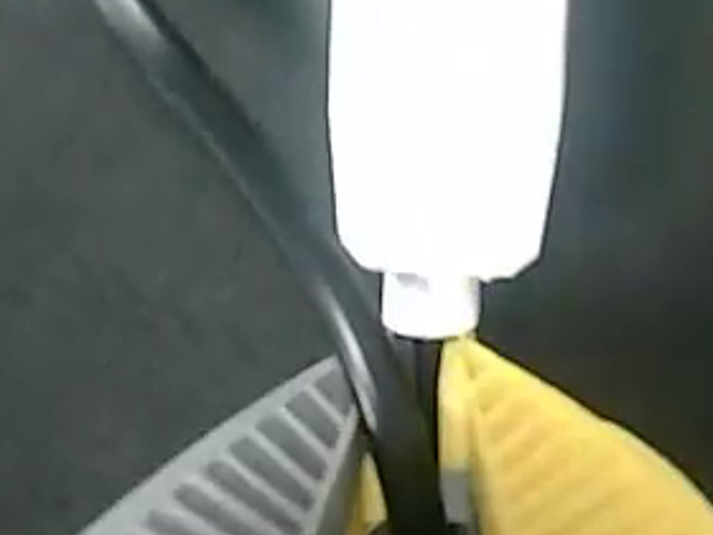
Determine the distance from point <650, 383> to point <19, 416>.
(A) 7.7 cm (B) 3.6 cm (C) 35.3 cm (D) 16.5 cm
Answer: (A) 7.7 cm
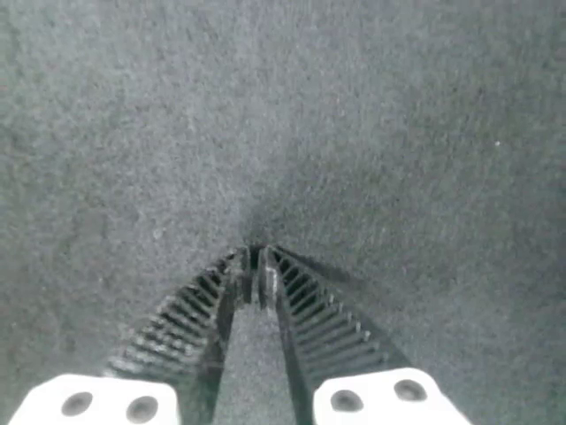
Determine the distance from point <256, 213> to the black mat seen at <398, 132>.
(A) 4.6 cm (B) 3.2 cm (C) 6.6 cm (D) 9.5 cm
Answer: (A) 4.6 cm
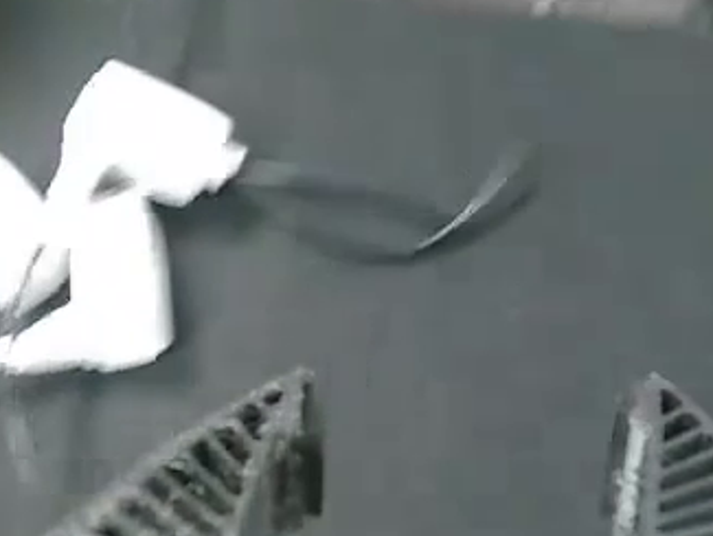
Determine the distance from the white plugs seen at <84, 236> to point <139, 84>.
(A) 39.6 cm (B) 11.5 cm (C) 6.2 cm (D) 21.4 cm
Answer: (C) 6.2 cm
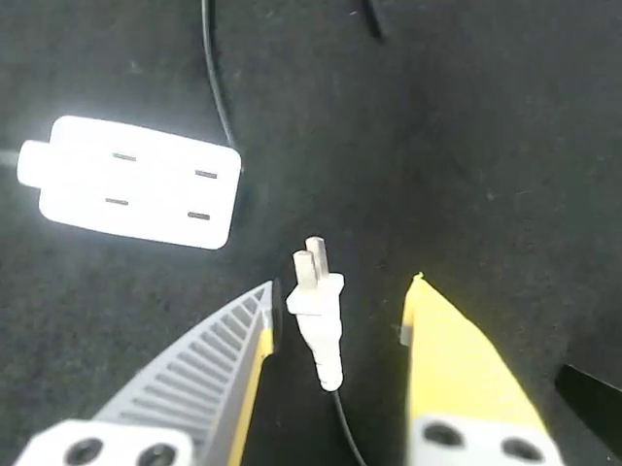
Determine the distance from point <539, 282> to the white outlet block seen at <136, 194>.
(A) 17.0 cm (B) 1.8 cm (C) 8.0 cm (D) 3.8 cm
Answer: (A) 17.0 cm
